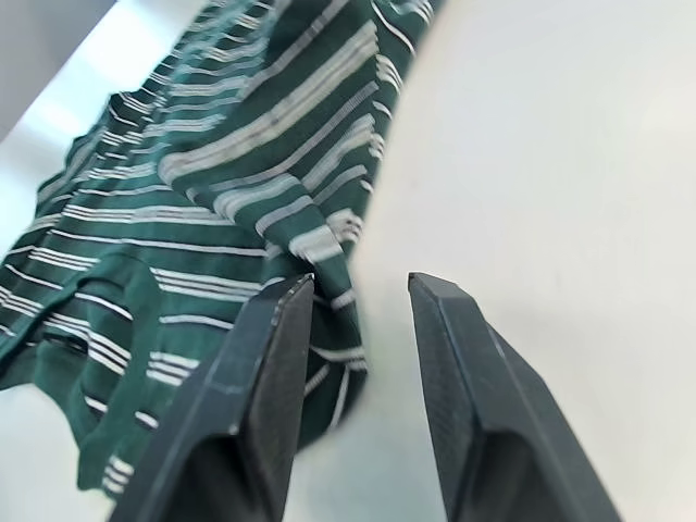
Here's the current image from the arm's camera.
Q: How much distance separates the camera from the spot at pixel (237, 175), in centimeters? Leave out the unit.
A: 14.9
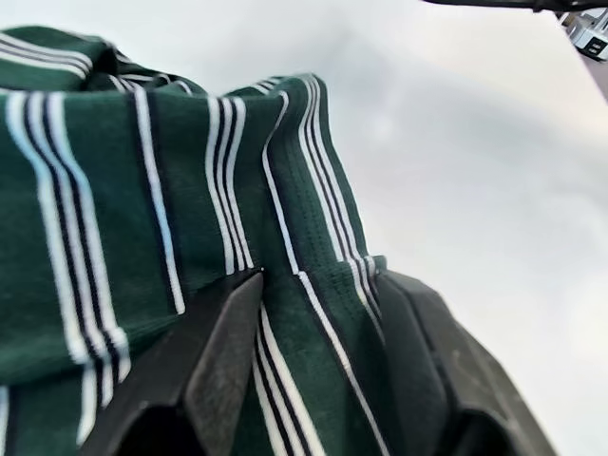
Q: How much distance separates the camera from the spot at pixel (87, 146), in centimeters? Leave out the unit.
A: 7.3
